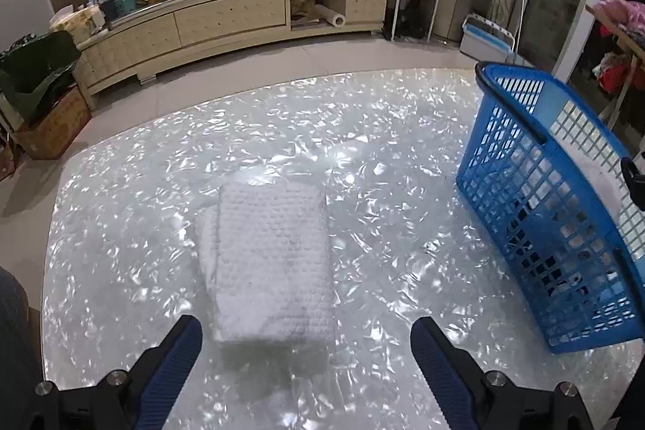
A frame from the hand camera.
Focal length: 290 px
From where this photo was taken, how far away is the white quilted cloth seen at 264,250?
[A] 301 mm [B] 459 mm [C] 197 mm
[C] 197 mm
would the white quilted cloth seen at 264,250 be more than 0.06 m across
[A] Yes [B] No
[A] Yes
